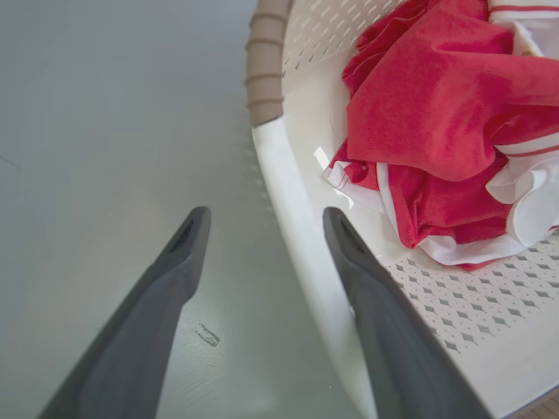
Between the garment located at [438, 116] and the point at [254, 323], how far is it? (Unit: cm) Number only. 20.0
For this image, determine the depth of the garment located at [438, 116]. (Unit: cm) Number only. 15.6
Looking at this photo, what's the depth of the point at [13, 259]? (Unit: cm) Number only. 17.6
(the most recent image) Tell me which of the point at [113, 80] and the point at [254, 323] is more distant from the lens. point at [254, 323]
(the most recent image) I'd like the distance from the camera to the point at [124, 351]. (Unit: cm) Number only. 5.8
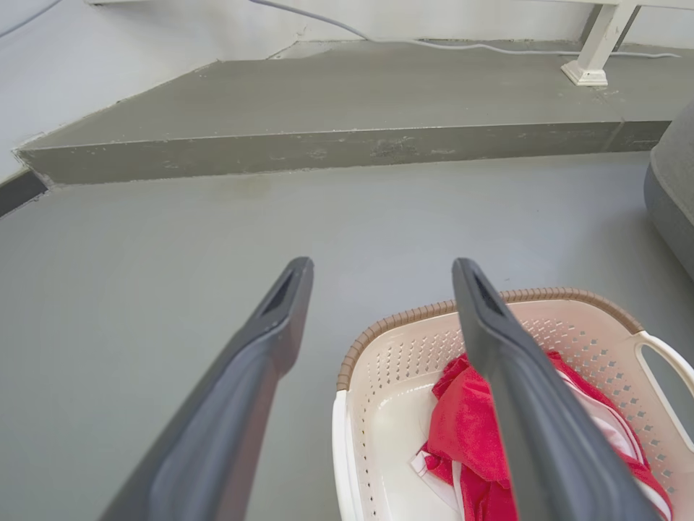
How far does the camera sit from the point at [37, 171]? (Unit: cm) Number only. 57.4
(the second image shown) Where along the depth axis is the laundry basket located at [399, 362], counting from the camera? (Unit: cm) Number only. 36.2
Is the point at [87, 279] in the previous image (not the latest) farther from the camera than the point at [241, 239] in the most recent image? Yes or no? no
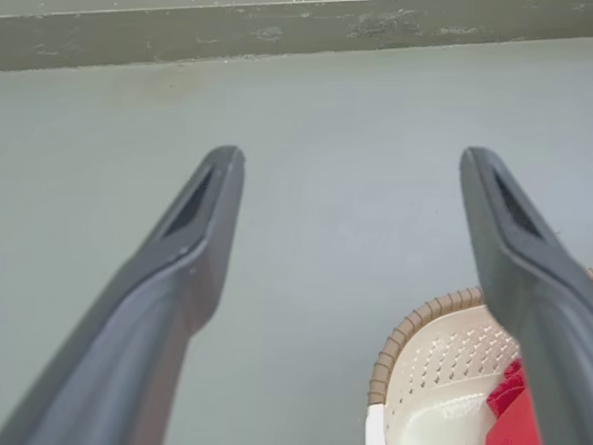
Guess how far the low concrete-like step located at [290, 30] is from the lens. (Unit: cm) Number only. 59.1
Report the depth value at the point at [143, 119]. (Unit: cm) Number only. 57.7
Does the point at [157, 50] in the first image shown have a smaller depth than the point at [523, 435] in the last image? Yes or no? yes
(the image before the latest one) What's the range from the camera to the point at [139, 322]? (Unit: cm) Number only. 46.8
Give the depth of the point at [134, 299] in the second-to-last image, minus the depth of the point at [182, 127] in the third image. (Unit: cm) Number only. -8.5
